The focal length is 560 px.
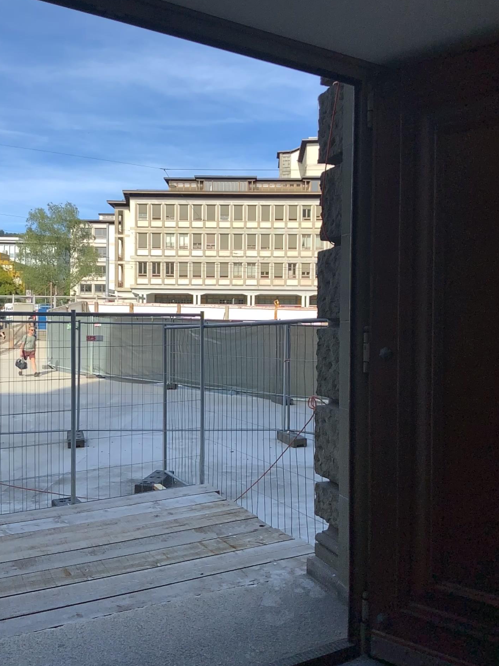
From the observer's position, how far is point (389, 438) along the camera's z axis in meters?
2.71

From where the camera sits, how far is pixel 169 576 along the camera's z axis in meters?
3.64

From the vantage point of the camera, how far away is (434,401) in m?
2.58

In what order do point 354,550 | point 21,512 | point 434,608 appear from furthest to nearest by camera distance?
point 21,512
point 354,550
point 434,608

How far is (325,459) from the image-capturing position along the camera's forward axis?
3.56 meters

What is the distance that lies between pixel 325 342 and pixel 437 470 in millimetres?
1225

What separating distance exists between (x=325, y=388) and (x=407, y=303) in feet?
3.50

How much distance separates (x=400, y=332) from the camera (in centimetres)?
268

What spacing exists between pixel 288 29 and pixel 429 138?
793 millimetres

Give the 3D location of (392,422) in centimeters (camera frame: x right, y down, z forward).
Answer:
(68, 43, 270)

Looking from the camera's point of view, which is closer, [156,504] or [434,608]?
[434,608]

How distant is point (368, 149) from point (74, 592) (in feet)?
9.93

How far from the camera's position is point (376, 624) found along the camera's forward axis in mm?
2740

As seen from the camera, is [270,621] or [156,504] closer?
[270,621]

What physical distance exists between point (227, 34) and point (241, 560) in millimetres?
3214

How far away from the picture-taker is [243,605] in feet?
10.6

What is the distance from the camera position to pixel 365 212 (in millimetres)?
2757

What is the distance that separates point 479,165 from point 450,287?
0.53 m

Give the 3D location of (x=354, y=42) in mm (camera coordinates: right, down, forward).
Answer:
(478, -1311, 2537)

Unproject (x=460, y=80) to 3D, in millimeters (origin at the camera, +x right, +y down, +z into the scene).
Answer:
(938, -1119, 2485)

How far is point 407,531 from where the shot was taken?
266 cm

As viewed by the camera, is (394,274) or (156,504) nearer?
(394,274)

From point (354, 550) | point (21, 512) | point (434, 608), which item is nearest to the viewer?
point (434, 608)
